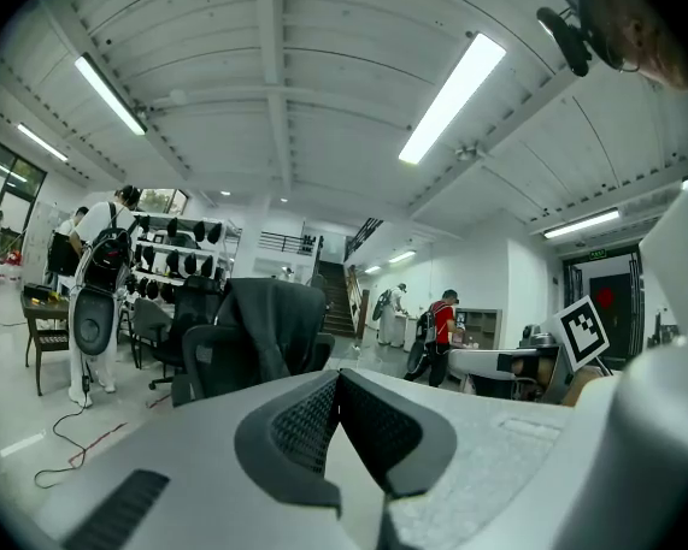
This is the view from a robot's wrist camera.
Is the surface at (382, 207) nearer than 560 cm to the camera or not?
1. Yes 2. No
1. Yes
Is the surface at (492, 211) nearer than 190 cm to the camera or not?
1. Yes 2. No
2. No
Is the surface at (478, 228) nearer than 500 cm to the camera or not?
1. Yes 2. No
1. Yes
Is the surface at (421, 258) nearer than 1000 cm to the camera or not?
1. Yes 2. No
1. Yes
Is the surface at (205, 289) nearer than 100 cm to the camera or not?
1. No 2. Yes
1. No
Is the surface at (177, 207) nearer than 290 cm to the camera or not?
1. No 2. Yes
1. No
